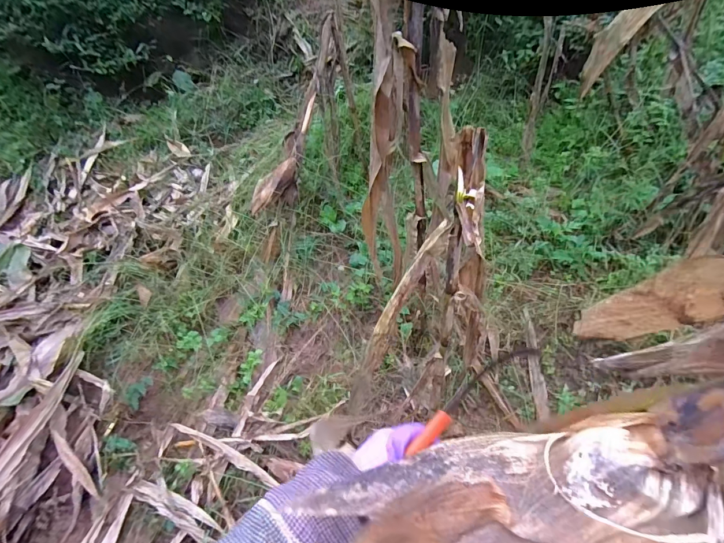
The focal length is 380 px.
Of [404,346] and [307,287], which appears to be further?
[307,287]

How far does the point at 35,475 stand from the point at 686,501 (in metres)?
1.707

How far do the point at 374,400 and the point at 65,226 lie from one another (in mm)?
1892

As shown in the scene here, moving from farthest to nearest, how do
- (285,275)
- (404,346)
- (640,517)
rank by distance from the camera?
(285,275) > (404,346) > (640,517)

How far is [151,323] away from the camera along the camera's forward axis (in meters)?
1.462

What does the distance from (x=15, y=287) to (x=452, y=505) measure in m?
2.119

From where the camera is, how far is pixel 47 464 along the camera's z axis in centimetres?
132.3

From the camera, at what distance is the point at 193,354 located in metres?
1.454

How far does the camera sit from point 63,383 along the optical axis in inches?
54.02

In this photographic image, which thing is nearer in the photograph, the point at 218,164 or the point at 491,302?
the point at 491,302

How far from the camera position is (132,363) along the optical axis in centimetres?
141.5

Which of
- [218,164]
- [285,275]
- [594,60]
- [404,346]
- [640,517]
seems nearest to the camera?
[640,517]

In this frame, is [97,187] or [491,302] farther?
[97,187]

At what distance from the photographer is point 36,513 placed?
1201mm

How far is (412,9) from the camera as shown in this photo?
78.5 centimetres

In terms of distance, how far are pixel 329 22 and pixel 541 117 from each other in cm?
112.4

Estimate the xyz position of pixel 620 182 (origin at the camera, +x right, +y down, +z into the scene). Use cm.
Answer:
(110.2, -37.9, 164.7)

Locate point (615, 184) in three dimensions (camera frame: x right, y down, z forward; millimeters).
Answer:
(1093, -375, 1663)

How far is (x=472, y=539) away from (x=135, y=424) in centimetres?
152.2

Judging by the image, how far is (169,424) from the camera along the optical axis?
1.324 meters

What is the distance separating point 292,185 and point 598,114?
1386 mm

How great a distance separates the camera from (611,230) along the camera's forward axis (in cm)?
149.1

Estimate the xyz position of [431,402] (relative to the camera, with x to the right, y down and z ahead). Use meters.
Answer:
(0.195, 0.366, 1.076)
